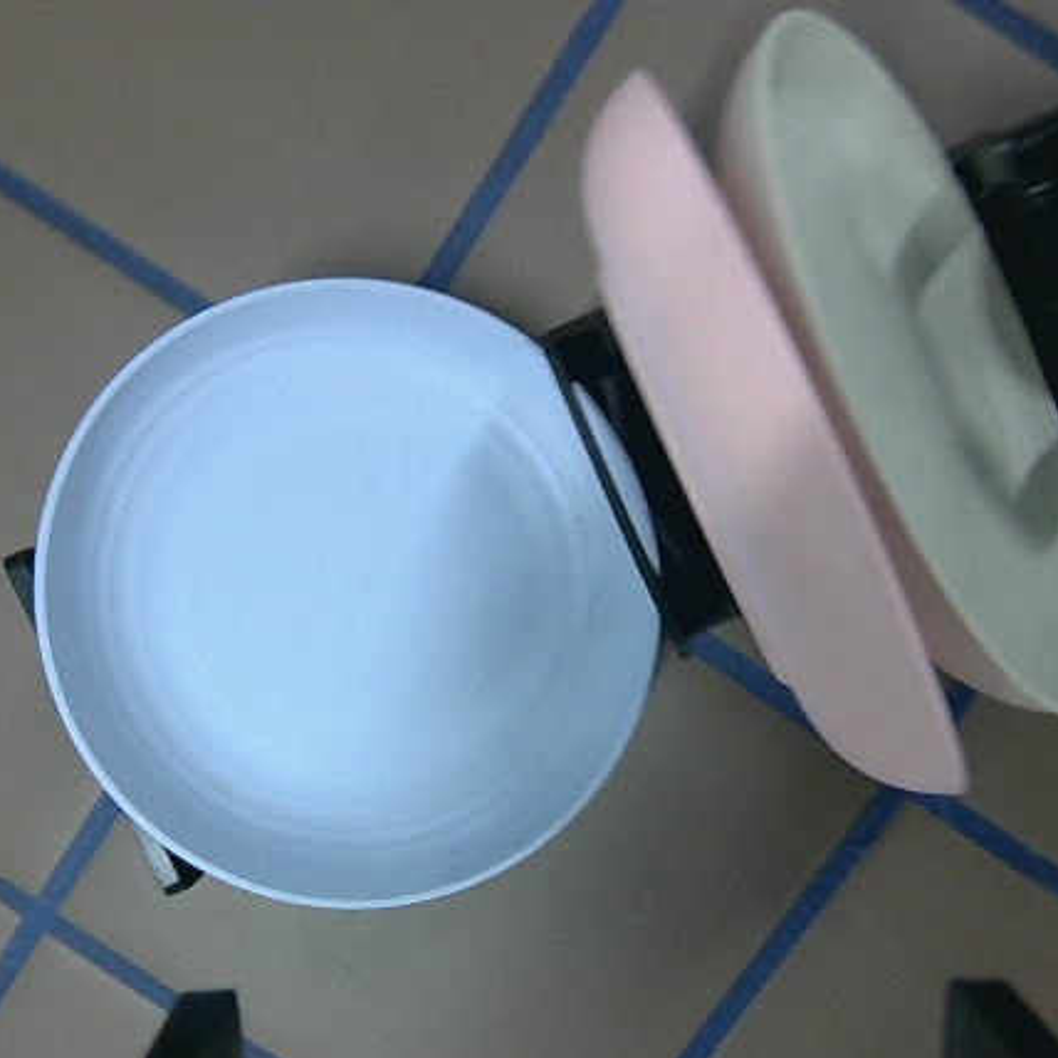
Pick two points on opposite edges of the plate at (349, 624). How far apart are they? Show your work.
Physical size ≈ 19.9 cm
Edges: (206, 311), (455, 887)
Apparent size = sqrt((455 - 206)^2 + (887 - 311)^2) = 628 px
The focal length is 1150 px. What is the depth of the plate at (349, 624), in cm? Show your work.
Depth = focal length * physical size / apparent size = 1150 * 19.9 / 628 = 36.4 cm
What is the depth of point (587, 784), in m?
0.39
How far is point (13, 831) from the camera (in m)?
0.46
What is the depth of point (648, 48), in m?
0.40
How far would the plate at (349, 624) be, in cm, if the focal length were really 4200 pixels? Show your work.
Depth = focal length * physical size / apparent size = 4200 * 19.9 / 628 = 133.1 cm
